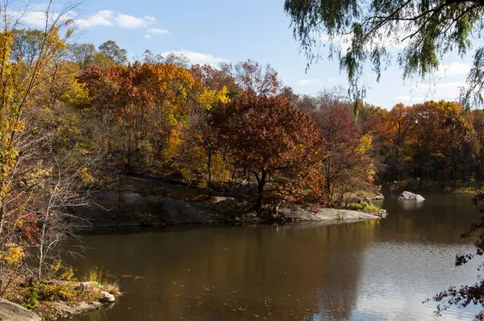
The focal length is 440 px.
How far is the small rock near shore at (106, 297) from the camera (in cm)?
1008.6
